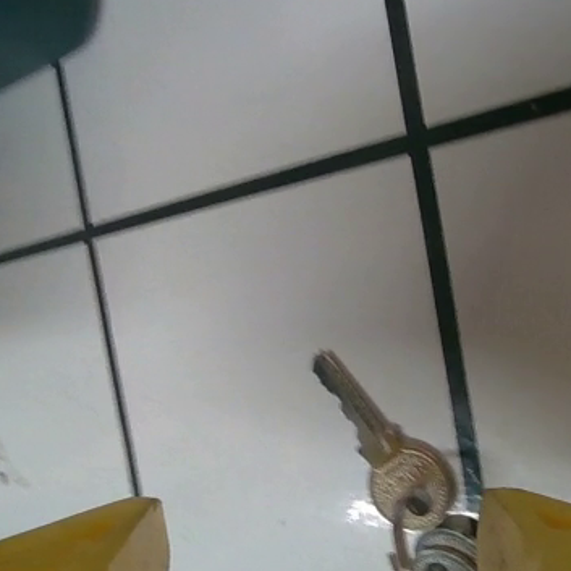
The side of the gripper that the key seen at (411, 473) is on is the right.
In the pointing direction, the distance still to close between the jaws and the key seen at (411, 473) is 28 mm.
